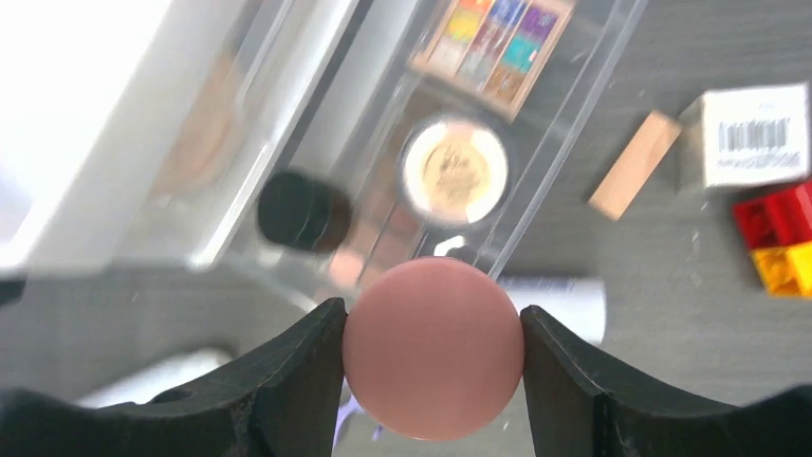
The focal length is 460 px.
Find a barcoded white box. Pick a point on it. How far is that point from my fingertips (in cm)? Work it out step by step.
Where the fingertips would meet: pixel (433, 315), depth ≈ 14.9 cm
Barcoded white box: pixel (745, 124), depth ≈ 26.9 cm
Forward = object depth - fingertip depth = 26.9 - 14.9 = 12.0 cm
Right of the fingertips ≈ 18.3 cm
Down from the fingertips ≈ -9.9 cm
Distance = sqrt(forward^2 + right^2 + down^2) = sqrt(12.0^2 + 18.3^2 + (-9.9)^2) = 24.0 cm
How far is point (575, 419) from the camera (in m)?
0.086
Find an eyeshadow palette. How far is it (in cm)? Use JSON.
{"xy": [486, 52], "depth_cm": 26.0}
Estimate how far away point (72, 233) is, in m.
0.150
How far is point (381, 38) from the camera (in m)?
0.279
